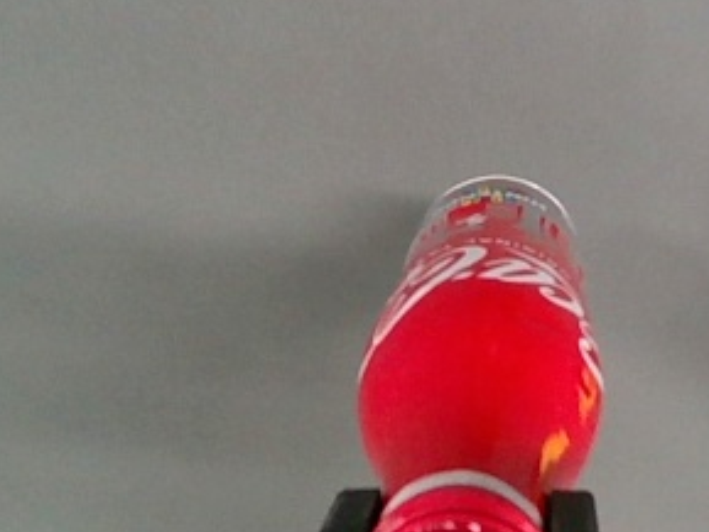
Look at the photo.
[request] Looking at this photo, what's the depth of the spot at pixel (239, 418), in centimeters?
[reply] 44 cm.
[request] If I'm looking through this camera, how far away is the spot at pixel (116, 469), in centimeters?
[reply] 46 cm.
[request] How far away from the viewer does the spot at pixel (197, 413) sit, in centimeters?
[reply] 45 cm.
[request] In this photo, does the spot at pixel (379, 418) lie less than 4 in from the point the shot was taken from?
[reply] No.
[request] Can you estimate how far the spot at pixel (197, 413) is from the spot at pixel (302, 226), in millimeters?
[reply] 101 mm.
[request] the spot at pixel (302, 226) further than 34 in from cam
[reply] No.
